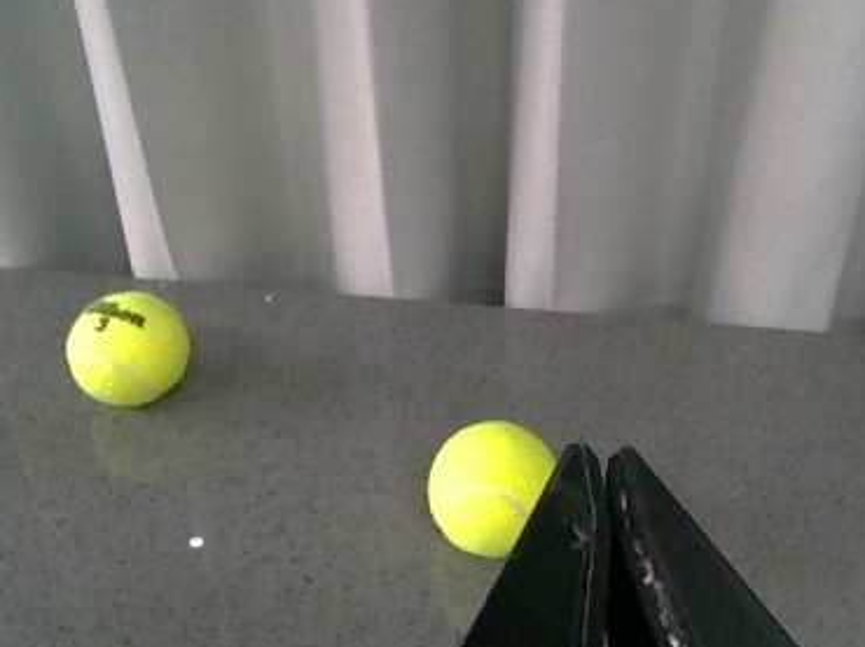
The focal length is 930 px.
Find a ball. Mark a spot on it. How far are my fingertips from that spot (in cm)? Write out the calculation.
Where the fingertips would meet: pixel (579, 472), depth: about 10.0 cm
Ball: pixel (127, 339), depth: about 53.1 cm
Forward = object depth - fingertip depth = 53.1 - 10.0 = 43.1 cm
Right of the fingertips: about -22.5 cm
Down from the fingertips: about 2.1 cm
Total distance = sqrt(forward^2 + right^2 + down^2) = sqrt(43.1^2 + (-22.5)^2 + 2.1^2) = 48.7 cm
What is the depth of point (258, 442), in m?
0.545
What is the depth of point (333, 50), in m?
0.589
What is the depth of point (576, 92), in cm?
57.7
